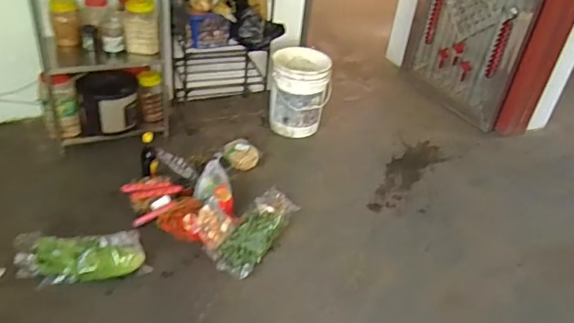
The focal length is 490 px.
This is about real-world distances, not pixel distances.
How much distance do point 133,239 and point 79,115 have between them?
0.747 m

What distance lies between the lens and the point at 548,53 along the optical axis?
248.3 cm

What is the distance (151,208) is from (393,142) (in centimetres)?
131.3

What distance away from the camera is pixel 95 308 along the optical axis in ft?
5.186

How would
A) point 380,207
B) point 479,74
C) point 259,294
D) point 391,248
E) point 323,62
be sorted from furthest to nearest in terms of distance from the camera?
point 479,74, point 323,62, point 380,207, point 391,248, point 259,294

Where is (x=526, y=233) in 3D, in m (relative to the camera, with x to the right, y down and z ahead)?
(1.010, 0.304, 2.049)

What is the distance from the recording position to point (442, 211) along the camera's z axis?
2.152 meters

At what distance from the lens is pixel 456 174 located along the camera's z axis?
2374 millimetres

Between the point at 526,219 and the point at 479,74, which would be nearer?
the point at 526,219

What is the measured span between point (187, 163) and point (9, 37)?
1025 mm

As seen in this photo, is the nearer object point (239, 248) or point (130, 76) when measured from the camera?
point (239, 248)

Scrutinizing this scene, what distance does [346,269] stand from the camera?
70.58 inches

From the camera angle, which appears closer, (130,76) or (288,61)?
(130,76)

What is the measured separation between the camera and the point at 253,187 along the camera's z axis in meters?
2.105

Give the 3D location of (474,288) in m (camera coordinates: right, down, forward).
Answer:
(0.754, 0.510, 1.950)

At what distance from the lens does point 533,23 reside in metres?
2.402

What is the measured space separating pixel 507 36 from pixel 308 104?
1122 mm

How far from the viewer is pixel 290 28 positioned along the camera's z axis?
269.7cm

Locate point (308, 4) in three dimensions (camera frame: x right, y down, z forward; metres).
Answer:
(0.116, -0.851, 2.643)

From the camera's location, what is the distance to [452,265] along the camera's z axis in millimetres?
1920

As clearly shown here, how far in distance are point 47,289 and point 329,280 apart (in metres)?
0.951

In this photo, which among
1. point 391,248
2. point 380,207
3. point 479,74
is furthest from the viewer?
point 479,74

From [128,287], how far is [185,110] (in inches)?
41.70
